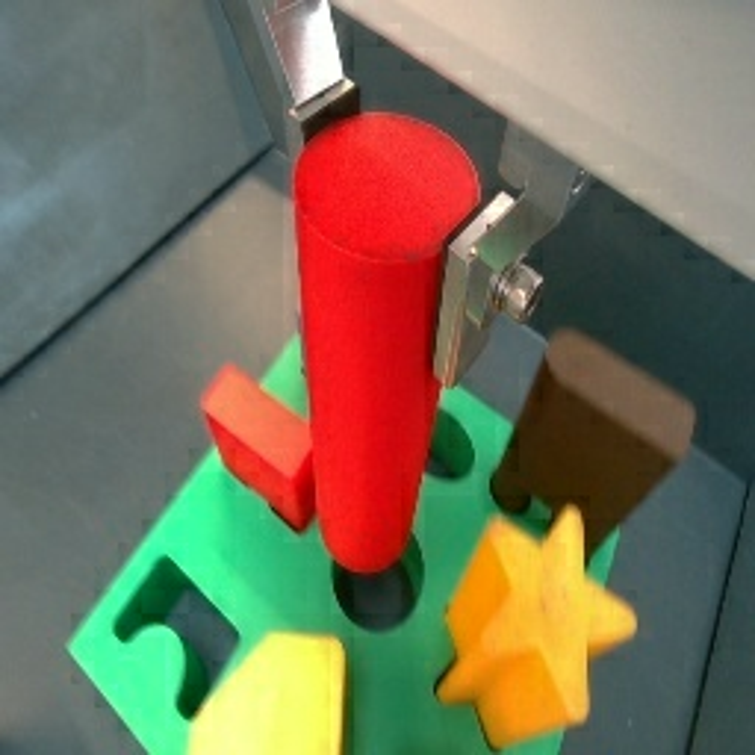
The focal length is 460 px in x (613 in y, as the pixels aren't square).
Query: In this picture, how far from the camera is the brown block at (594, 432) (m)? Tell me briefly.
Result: Maybe 0.201 metres.
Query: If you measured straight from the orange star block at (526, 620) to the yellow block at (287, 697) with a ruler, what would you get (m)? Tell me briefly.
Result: ~0.099 metres
